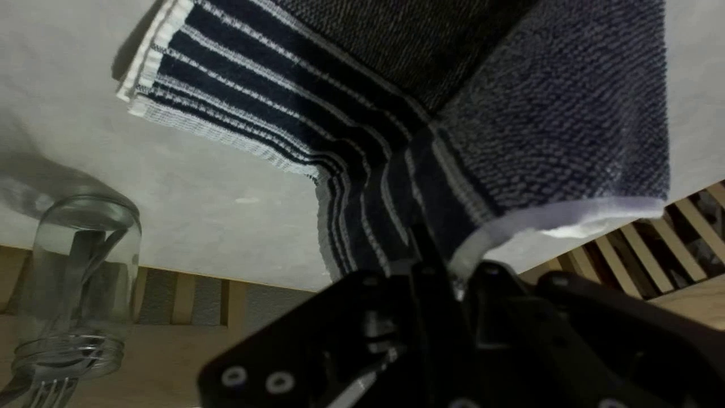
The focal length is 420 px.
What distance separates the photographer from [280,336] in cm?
9.6

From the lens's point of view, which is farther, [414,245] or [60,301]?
[60,301]

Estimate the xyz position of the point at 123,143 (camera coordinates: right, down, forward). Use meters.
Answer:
(-0.180, -0.049, 0.314)

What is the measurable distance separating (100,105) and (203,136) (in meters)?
0.07

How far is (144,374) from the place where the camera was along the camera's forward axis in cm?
49.5

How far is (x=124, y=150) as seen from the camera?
0.32 metres

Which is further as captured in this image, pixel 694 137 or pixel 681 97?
pixel 694 137

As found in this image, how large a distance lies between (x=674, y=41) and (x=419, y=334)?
359mm

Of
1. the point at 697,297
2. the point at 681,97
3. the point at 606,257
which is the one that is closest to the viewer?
the point at 681,97

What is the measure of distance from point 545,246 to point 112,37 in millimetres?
657

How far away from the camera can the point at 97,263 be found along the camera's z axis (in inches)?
13.34

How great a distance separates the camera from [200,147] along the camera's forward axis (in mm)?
331

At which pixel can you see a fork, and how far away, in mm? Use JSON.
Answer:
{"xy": [55, 374], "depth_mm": 282}

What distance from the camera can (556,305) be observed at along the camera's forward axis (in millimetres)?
116

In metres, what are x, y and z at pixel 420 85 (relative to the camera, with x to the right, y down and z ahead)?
(0.042, -0.088, 0.300)

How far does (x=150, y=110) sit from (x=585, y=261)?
3.784 feet

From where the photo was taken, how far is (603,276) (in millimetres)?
1120

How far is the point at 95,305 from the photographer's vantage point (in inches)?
12.57
